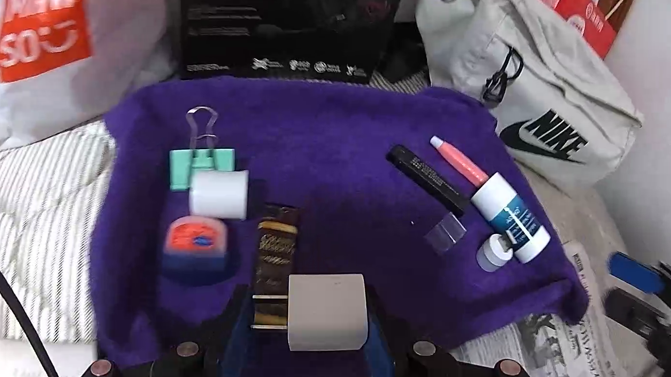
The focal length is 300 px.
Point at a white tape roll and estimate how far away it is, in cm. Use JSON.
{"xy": [220, 195], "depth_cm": 16.0}
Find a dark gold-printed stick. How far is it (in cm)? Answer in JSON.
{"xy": [272, 258], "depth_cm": 16.1}
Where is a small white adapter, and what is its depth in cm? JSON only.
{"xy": [494, 250], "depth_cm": 18.0}
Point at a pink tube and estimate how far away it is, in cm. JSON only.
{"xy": [457, 161], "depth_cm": 24.8}
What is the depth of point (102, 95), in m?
0.19
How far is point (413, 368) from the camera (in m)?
0.07
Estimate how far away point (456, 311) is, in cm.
17.3
